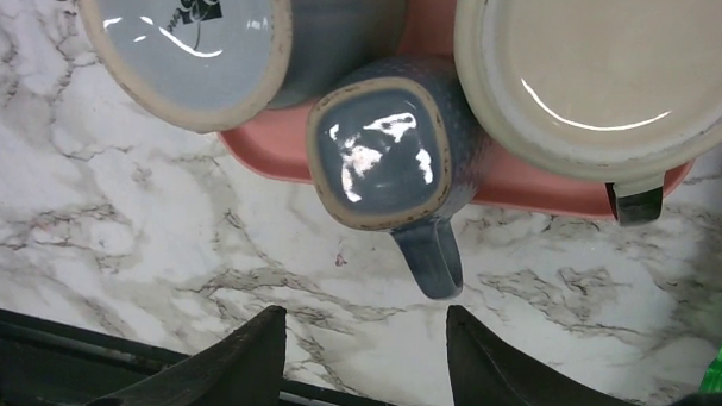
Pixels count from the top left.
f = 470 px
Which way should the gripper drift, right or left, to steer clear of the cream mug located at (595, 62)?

left

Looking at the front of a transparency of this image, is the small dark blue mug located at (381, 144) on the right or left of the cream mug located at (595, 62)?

left

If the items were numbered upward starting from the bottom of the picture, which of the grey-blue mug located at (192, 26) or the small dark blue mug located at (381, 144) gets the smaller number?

the small dark blue mug

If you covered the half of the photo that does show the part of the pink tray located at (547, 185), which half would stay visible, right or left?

left

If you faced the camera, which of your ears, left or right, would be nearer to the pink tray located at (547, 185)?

left

